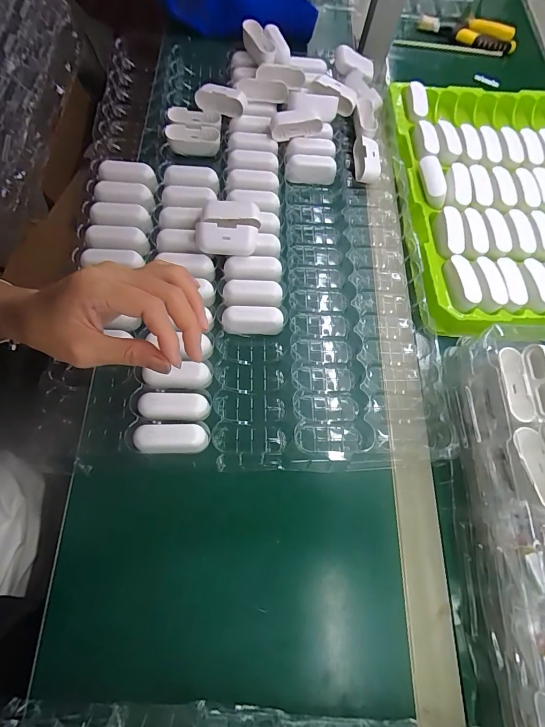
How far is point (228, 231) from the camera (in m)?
0.382
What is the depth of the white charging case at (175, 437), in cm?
32.7
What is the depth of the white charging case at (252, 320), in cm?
38.6
